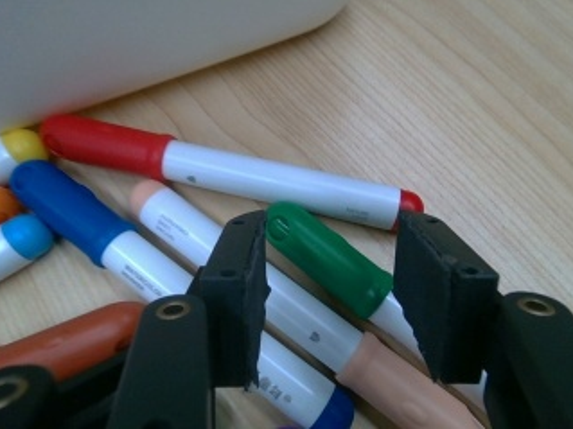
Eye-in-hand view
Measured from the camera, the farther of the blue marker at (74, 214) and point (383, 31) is point (383, 31).
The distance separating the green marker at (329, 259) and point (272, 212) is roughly 2.4 cm.
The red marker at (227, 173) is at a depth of 13.4 cm.
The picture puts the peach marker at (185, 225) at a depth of 12.9 cm.
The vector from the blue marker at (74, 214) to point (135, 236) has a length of 2.1 cm.
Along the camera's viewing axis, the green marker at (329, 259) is 12.4 cm out.
